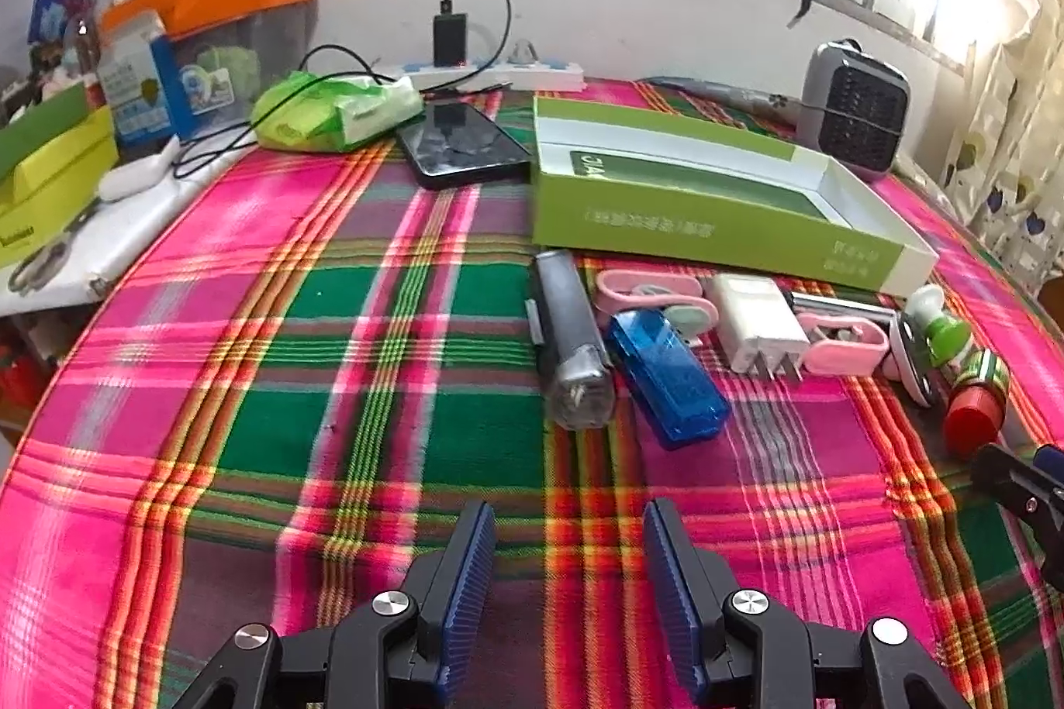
**Question:** For grasp planning purposes, which is wider in reality, the translucent blue USB meter or the green packet?
**Answer:** The green packet.

**Question:** To put the green box located at [699, 181] where the green packet is, should it go right or left in the photo?
**Answer:** Left.

**Question:** Is the translucent blue USB meter supposed to come closer to the camera or go farther from the camera to get to the black phone?
**Answer:** Farther.

**Question:** To put the translucent blue USB meter where the green packet is, should it go right or left in the photo?
**Answer:** Left.

